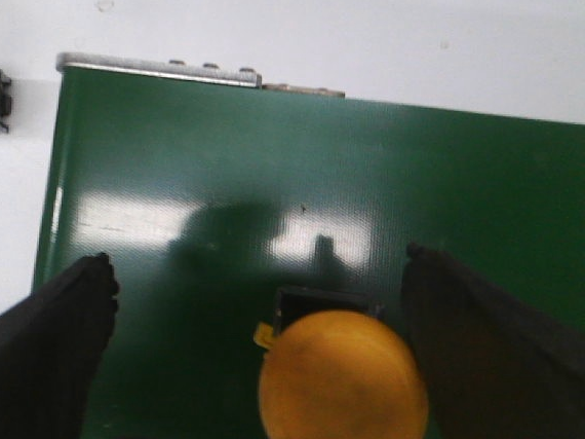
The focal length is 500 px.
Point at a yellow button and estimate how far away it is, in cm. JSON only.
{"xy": [343, 376], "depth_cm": 11.1}
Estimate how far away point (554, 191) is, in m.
0.20
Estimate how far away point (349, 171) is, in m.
0.20
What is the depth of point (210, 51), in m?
0.27
